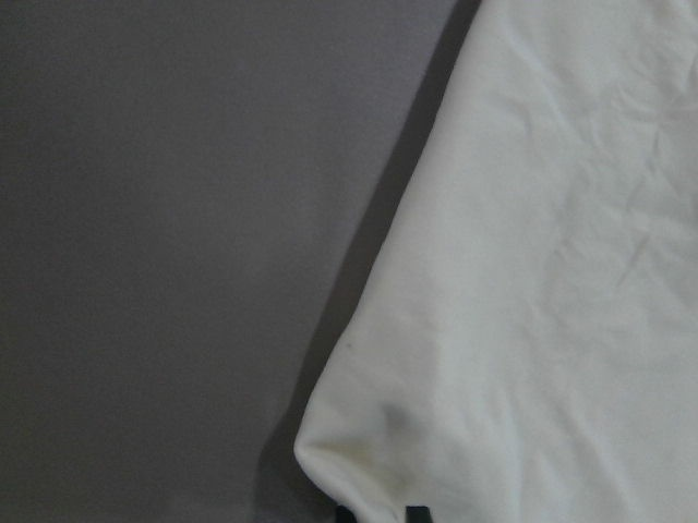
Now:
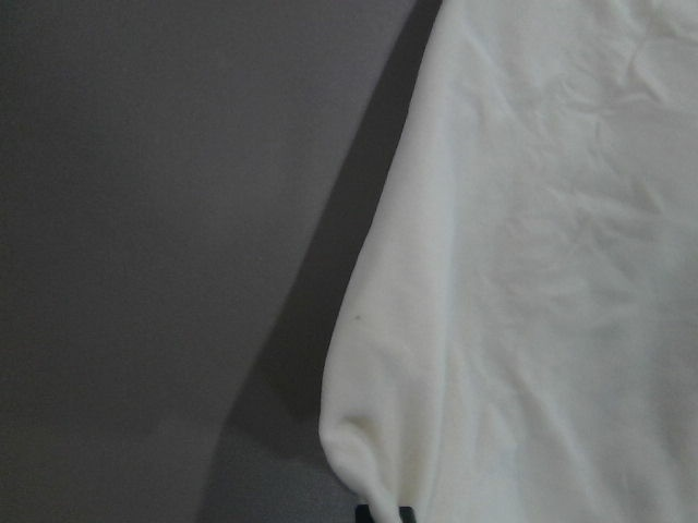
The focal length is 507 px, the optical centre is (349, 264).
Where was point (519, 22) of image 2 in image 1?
[572, 21]
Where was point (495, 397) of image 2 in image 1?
[545, 441]
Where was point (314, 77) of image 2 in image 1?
[346, 84]
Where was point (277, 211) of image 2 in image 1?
[304, 237]
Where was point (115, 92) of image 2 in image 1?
[119, 101]
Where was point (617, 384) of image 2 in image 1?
[676, 422]
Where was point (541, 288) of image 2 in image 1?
[595, 318]
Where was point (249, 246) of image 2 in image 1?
[272, 277]
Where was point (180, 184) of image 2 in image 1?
[194, 207]
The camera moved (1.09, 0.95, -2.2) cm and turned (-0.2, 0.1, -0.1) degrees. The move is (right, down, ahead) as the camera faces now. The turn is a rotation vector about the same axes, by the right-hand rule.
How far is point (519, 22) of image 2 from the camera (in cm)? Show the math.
In image 1: (572, 21)
Lens distortion: small
With the camera's turn undone = (572, 21) rotated by (0.2, -0.1, 0.1) degrees = (572, 19)
Parallax in x = 572 - 519 = 53 px
Pixels from centre = 572 - 349 = 223 px
Depth = (focal length * move right - pixels from centre * move ahead) / parallax = (507 * 1.09 - 223 * (-2.2)) / 53 = (552.63 - (-490.6)) / 53 = 1043.23 / 53 = 19.7 cm
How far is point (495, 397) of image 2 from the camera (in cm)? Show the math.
In image 1: (545, 441)
Lens distortion: small
With the camera's turn undone = (545, 441) rotated by (0.2, -0.1, 0.1) degrees = (543, 439)
Parallax in x = 543 - 495 = 48 px
Pixels from centre = 543 - 349 = 194 px
Depth = (focal length * move right - pixels from centre * move ahead) / parallax = (507 * 1.09 - 194 * (-2.2)) / 48 = (552.63 - (-426.8)) / 48 = 979.43 / 48 = 20.4 cm
